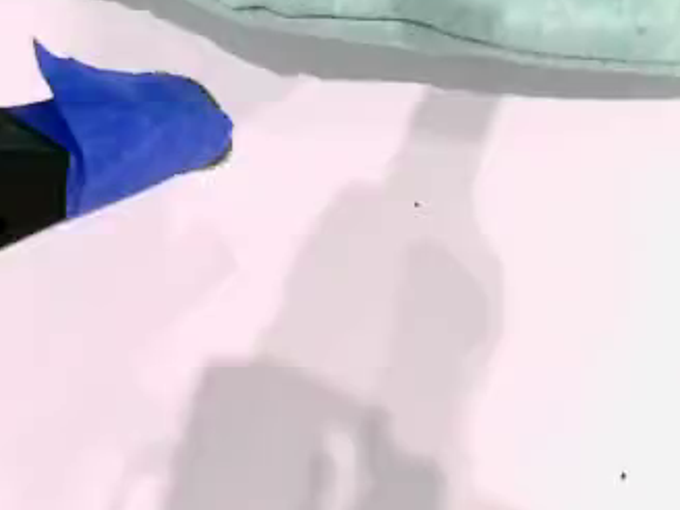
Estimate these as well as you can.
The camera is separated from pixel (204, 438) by 18 cm.
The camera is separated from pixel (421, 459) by 15 cm.
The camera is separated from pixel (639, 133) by 14 cm.
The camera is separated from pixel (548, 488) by 14 cm.
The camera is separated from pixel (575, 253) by 15 cm.
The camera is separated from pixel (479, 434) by 15 cm.
